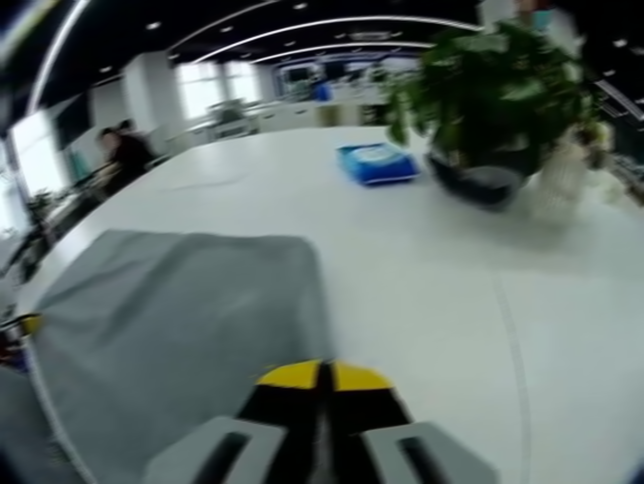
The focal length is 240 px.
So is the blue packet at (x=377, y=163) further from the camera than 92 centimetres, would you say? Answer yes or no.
No.
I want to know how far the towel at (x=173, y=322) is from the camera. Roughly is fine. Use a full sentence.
The image puts the towel at (x=173, y=322) at a depth of 20 centimetres.
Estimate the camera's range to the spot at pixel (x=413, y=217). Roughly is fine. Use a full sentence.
The depth of the spot at pixel (x=413, y=217) is 32 centimetres.
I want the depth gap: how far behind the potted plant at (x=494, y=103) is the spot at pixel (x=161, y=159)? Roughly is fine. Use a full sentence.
The depth gap between the potted plant at (x=494, y=103) and the farther spot at pixel (x=161, y=159) is 175 centimetres.
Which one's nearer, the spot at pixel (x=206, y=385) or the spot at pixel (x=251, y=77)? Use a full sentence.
The spot at pixel (x=206, y=385) and the spot at pixel (x=251, y=77) differ in depth, and the closer of them is the spot at pixel (x=206, y=385).
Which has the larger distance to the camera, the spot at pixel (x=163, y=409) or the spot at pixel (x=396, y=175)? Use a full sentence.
Of the spot at pixel (x=163, y=409) and the spot at pixel (x=396, y=175), the more distant from the viewpoint is the spot at pixel (x=396, y=175).
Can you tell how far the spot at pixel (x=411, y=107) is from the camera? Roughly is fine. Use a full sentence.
Measured from the camera, the spot at pixel (x=411, y=107) is 37 centimetres away.
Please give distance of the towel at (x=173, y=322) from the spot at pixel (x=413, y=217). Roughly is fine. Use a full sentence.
The distance from the towel at (x=173, y=322) to the spot at pixel (x=413, y=217) is 32 centimetres.
